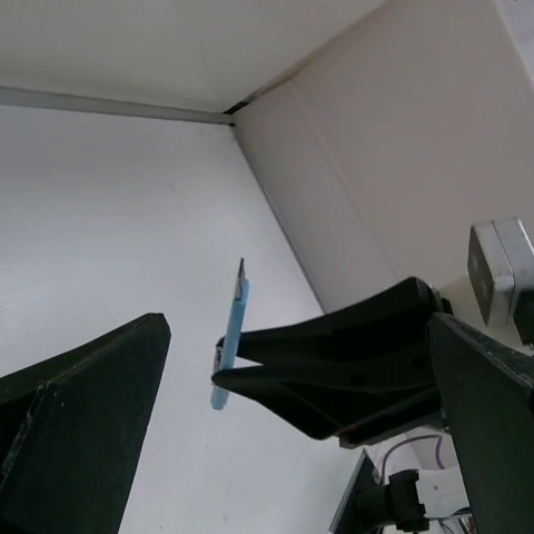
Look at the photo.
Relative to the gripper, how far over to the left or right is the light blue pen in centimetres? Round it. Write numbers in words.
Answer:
Four centimetres left.
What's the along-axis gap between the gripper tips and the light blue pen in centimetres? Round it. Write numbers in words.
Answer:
Three centimetres.
